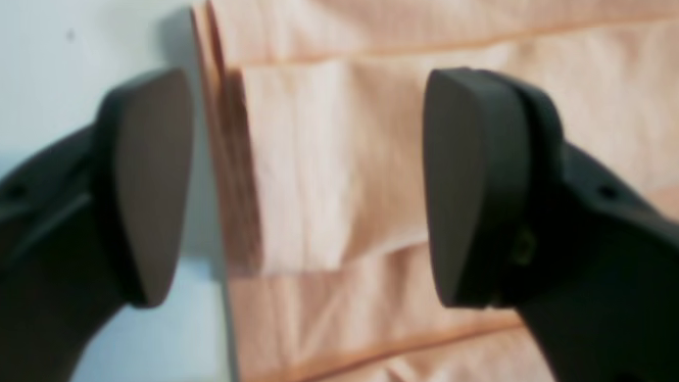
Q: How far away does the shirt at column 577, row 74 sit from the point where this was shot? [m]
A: Approximately 0.17 metres.
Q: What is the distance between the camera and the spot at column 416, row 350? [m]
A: Approximately 0.18 metres.
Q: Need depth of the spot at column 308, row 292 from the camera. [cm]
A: Approximately 18 centimetres.
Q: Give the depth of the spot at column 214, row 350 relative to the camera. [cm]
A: Approximately 18 centimetres.
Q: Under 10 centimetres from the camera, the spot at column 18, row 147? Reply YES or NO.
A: NO.
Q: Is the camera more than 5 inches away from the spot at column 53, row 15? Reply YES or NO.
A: YES.
